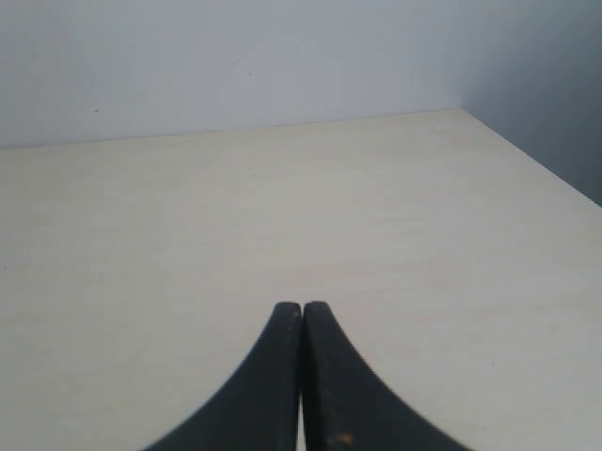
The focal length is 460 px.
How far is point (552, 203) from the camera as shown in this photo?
0.50 m

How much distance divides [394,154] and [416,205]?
0.12 meters

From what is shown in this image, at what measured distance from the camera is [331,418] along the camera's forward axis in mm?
69

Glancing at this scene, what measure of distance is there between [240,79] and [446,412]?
19.12 inches

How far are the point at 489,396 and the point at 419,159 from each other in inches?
13.41

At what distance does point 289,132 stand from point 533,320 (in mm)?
411

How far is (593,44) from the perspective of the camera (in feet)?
2.29

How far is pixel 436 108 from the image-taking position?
0.72m

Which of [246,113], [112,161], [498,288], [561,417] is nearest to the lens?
[561,417]

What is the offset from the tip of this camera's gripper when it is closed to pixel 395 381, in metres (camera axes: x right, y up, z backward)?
(0.065, -0.086, -0.194)

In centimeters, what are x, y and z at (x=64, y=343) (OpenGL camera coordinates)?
(-17.3, -10.0, -34.3)

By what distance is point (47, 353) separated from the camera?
0.34 metres

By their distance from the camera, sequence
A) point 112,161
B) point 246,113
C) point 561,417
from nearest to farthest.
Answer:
point 561,417
point 112,161
point 246,113

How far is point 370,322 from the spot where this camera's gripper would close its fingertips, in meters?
0.25

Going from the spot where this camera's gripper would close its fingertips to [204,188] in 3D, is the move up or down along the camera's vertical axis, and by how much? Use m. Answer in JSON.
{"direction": "up", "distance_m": 0.053}

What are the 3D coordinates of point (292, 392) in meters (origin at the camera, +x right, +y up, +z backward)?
(-0.001, -0.031, -0.078)

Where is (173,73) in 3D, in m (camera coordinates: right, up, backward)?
(-0.166, 0.175, -0.613)

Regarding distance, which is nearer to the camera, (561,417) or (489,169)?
(561,417)

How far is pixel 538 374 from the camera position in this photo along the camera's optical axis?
0.32m

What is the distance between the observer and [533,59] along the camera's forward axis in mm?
696

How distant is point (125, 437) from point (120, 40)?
1.537ft

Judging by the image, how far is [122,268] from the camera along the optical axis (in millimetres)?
414

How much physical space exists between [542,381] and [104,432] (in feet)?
0.93

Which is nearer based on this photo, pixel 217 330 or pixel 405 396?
pixel 405 396

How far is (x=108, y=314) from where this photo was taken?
0.37 metres

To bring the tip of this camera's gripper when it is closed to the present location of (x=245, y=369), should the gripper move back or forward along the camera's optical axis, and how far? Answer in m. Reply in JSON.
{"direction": "back", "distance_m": 0.036}

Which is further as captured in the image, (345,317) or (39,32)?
(39,32)
